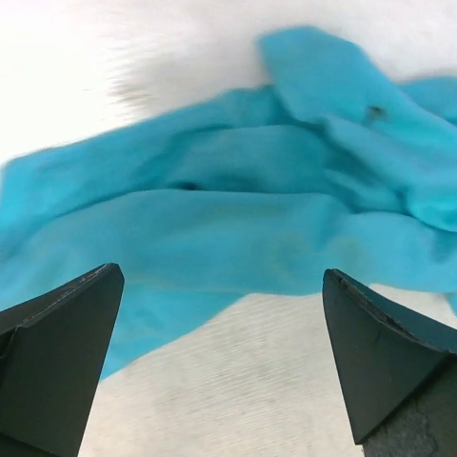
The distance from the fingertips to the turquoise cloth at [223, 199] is 64 mm.
